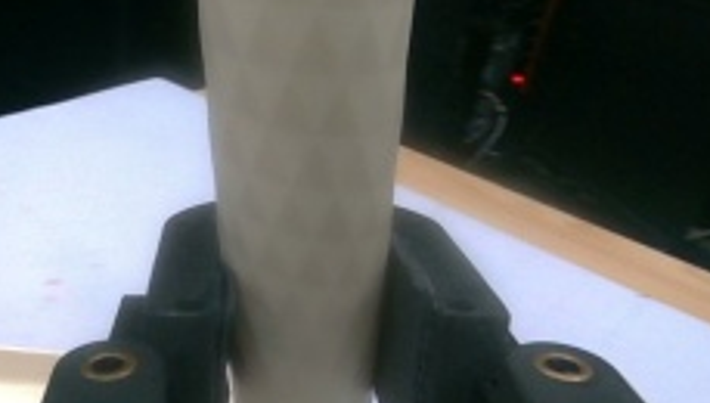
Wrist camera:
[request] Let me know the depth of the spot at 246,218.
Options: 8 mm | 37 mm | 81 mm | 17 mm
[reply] 81 mm
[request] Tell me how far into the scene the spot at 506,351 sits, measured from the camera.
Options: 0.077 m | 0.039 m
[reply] 0.077 m
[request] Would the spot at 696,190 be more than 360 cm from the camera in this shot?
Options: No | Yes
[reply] No
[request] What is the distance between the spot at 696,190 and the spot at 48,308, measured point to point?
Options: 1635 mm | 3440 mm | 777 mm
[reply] 1635 mm
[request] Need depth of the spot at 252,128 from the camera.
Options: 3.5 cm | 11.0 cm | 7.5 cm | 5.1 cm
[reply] 7.5 cm
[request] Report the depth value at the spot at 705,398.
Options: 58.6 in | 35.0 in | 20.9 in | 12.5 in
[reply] 12.5 in
